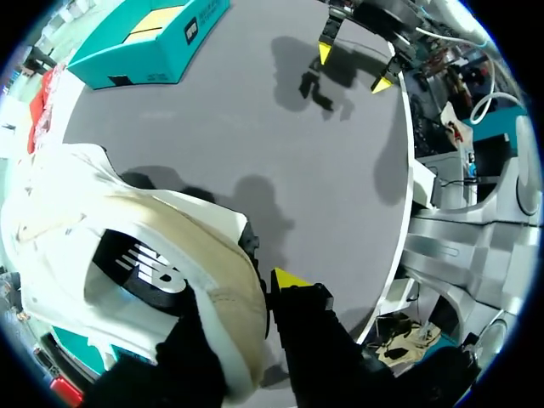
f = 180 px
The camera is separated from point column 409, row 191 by thirty-nine centimetres.
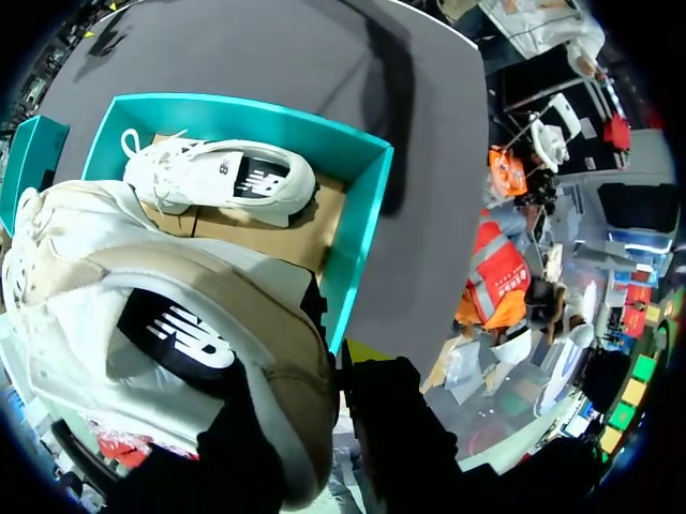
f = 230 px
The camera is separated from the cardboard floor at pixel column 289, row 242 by thirty-three centimetres.
